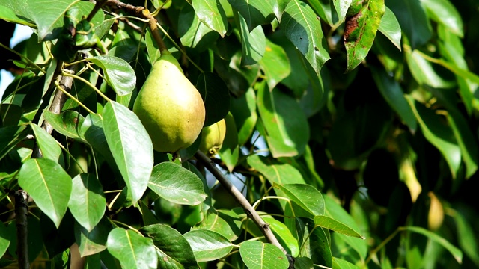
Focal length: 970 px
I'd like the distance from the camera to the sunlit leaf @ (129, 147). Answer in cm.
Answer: 78.0 centimeters.
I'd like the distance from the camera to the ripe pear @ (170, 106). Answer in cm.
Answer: 87.4 centimeters.
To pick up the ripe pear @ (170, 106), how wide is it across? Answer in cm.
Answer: 6.2 centimeters.
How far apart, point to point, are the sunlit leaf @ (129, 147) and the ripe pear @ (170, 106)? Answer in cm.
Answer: 10.4 centimeters.
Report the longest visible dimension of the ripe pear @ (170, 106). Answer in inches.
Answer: 3.6 inches.
